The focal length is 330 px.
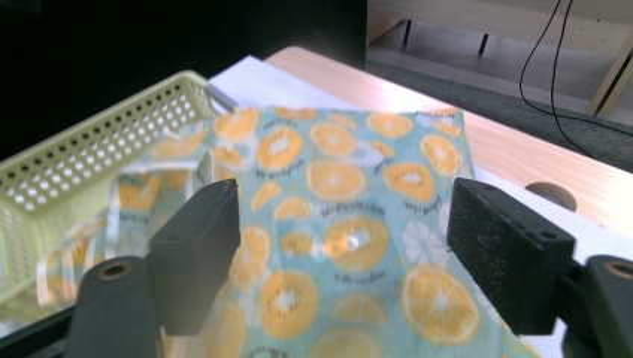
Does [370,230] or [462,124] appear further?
[462,124]

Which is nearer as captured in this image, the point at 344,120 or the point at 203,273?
the point at 203,273

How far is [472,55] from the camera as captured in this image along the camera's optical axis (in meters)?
1.676

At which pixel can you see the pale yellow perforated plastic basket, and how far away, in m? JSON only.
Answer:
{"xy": [91, 142], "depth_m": 0.427}

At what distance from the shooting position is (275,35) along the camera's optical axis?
110.4 cm

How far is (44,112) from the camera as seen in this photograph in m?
0.770

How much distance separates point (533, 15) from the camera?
1.184 metres

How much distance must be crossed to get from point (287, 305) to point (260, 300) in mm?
25

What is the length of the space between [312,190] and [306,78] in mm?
369

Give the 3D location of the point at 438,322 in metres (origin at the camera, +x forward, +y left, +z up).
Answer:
(0.205, -0.078, -0.092)

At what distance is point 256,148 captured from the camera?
31.2cm

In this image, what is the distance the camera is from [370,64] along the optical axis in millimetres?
1827

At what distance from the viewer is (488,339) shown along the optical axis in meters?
0.201

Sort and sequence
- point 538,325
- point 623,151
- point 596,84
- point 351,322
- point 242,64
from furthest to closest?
point 596,84 → point 623,151 → point 242,64 → point 351,322 → point 538,325

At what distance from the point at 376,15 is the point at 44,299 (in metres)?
2.030

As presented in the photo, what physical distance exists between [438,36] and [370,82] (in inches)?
63.22

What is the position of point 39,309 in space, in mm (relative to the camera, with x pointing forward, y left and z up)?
(284, 243, -115)

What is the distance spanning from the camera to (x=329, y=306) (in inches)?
8.42
